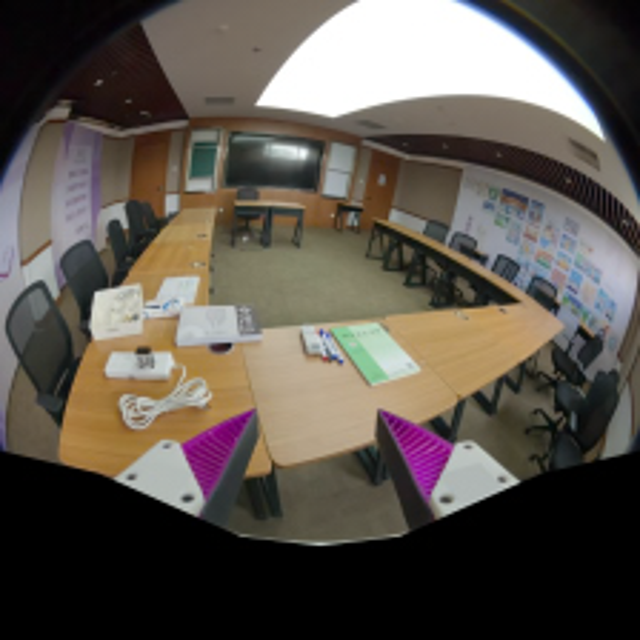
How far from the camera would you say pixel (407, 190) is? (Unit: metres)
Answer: 6.07 m
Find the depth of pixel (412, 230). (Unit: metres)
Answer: 3.89 m
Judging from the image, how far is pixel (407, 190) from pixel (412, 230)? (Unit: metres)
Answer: 3.16 m
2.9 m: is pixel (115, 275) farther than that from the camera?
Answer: no
